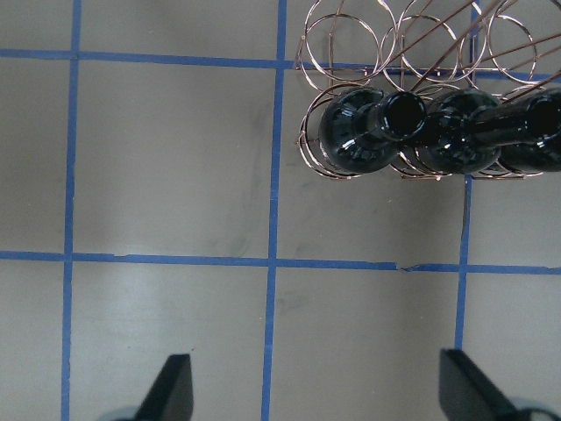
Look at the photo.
1. Point (99, 31) — depth?
0.473 m
2. Depth estimate for point (515, 70), please.
0.492 m
3. Identify the one closer to the camera: point (193, 71) or point (466, 373).
point (466, 373)
4. Tell me the distance from the viewpoint to point (535, 130).
0.245 m
